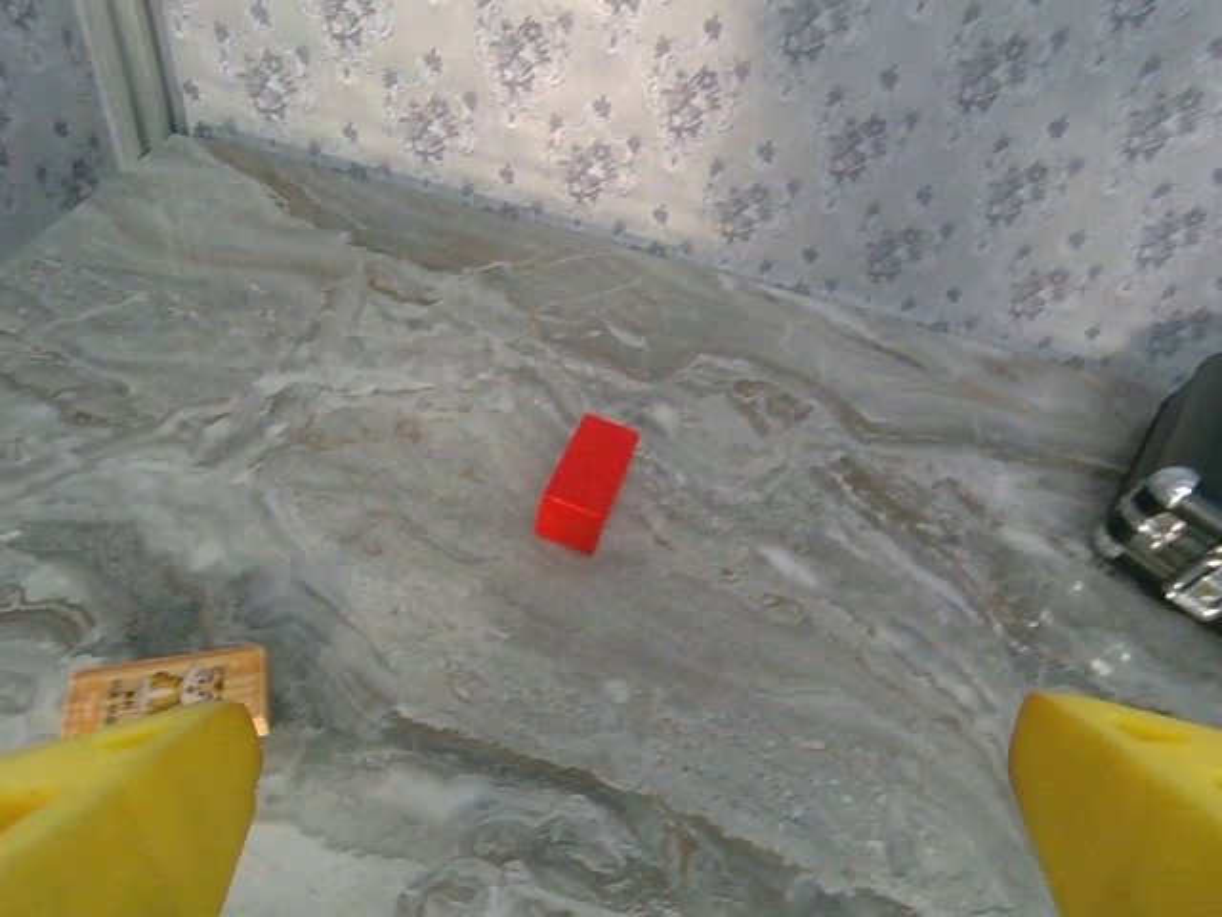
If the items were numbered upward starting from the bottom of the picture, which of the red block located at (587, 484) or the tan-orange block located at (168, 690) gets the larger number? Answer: The red block.
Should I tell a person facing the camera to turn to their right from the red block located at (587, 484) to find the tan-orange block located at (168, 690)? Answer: Yes.
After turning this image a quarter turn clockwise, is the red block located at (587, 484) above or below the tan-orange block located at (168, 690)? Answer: Below.
